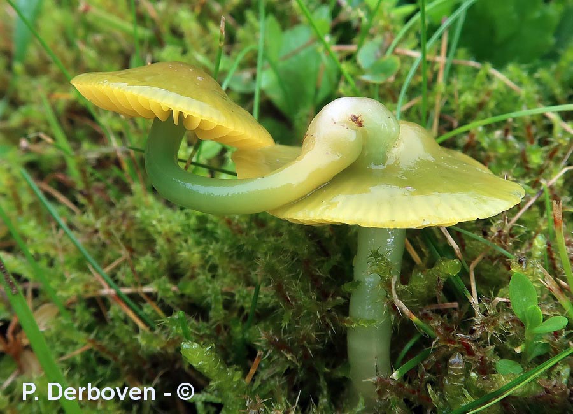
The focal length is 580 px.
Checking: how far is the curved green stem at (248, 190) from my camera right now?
Around 5.6 cm.

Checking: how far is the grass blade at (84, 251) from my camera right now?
Around 7.0 cm.

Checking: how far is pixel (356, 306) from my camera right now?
Around 6.4 cm.

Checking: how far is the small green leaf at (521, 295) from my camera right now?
Around 5.6 cm.

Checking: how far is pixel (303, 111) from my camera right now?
Around 9.3 cm.

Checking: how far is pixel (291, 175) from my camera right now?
Around 5.5 cm.

